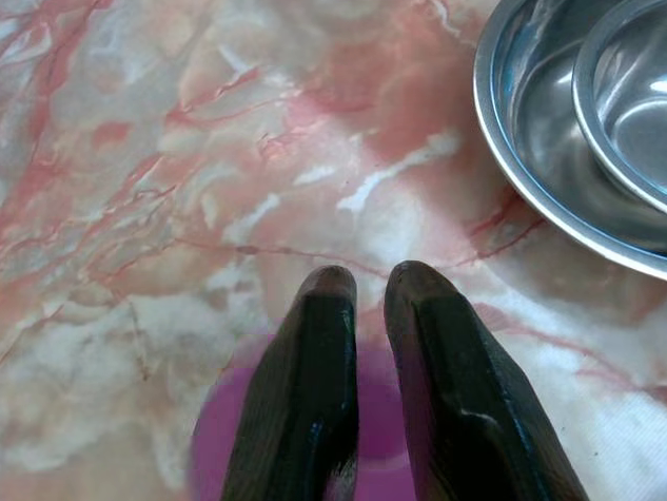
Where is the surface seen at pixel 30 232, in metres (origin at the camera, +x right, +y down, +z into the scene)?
(-0.189, -0.011, 0.267)

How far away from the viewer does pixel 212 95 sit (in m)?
0.273

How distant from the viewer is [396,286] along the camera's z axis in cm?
9.7

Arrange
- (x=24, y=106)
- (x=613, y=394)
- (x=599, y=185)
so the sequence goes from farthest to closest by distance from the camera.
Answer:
1. (x=24, y=106)
2. (x=599, y=185)
3. (x=613, y=394)

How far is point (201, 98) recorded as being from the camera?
27.4cm

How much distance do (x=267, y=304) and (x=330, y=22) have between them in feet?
0.606

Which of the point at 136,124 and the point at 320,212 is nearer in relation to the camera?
the point at 320,212

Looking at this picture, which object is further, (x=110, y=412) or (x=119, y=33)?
(x=119, y=33)

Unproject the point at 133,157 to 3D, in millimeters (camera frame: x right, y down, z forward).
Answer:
(-126, -58, 269)

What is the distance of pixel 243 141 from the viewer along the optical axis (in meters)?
0.257

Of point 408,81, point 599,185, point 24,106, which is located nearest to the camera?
point 599,185

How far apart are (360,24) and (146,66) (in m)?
0.147

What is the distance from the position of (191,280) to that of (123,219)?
0.204 ft

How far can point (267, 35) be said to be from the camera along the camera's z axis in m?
0.281

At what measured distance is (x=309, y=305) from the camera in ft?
0.260

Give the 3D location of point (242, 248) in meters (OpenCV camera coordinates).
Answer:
(-0.050, -0.001, 0.235)

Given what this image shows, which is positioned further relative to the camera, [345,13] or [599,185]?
[345,13]

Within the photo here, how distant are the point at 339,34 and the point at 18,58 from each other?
0.243 m

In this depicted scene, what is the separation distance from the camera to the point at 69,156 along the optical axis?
280 mm

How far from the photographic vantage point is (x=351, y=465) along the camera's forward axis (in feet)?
0.215

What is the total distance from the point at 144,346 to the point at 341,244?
0.118m

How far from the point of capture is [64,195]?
0.271 m

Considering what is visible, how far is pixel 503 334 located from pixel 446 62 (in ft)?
0.516
